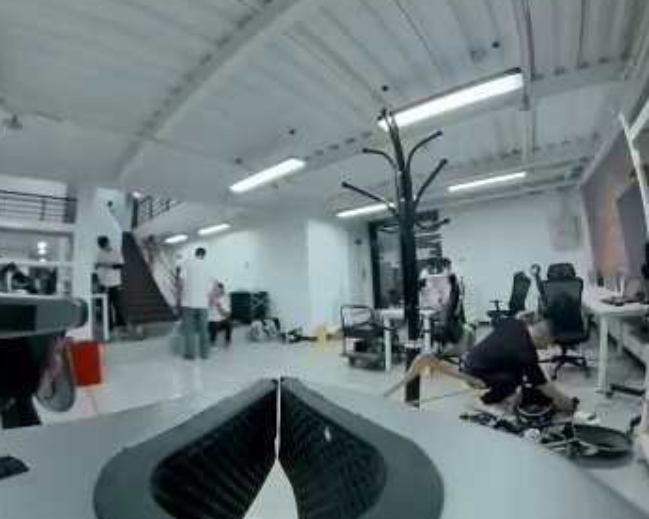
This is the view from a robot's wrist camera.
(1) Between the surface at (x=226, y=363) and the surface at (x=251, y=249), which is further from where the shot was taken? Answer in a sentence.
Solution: Given the surface at (x=251, y=249) and the surface at (x=226, y=363), the farther one from the lens is the surface at (x=251, y=249).
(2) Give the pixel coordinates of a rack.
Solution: (x=412, y=273)
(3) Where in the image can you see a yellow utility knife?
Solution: I can't spot any yellow utility knife.
